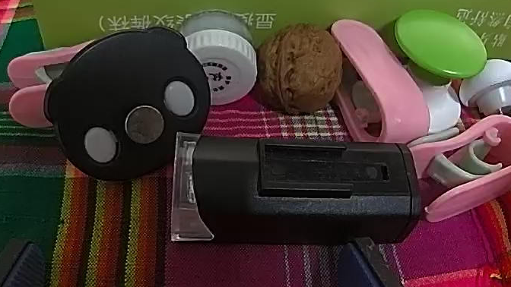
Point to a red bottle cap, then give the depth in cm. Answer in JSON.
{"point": null, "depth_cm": null}
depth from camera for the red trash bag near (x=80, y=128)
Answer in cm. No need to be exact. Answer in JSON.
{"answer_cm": null}
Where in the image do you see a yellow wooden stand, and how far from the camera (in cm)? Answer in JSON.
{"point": null, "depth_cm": null}
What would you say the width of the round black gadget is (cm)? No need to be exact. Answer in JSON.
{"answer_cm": 5}
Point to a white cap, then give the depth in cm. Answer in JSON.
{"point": [223, 64], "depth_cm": 14}
